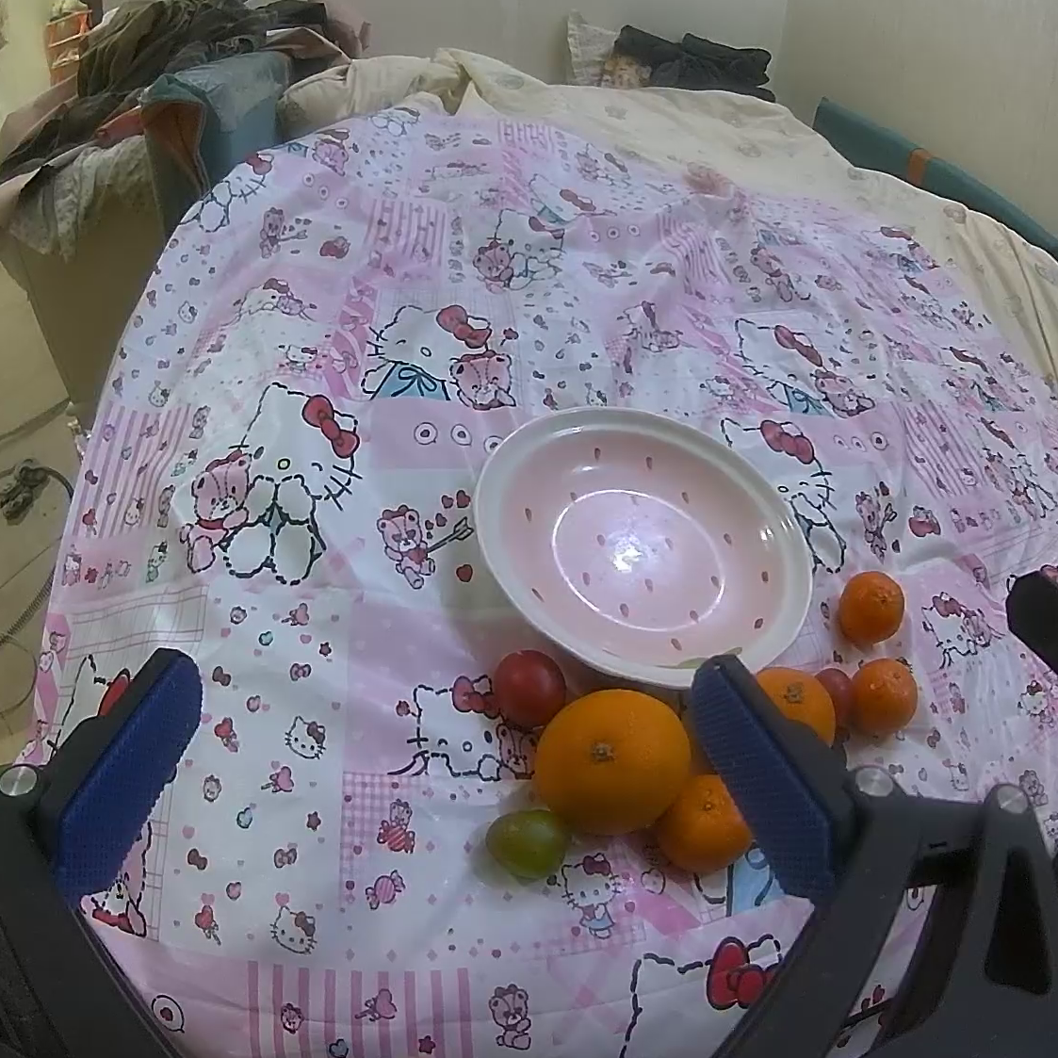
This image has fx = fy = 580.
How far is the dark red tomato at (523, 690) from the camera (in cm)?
24.9
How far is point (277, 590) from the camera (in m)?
0.27
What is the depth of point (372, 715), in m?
0.23
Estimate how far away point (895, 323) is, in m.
0.52
